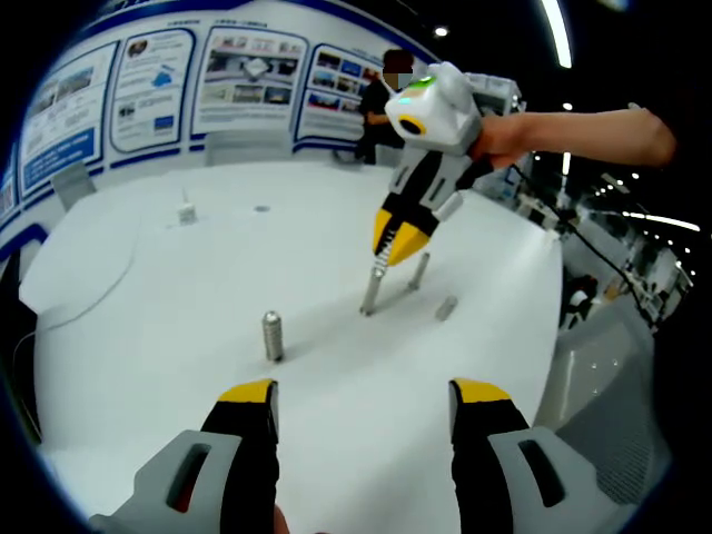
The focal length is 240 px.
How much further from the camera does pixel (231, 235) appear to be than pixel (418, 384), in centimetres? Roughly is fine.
15
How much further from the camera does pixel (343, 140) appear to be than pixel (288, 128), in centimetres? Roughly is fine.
45
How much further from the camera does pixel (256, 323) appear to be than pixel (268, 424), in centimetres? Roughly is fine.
17
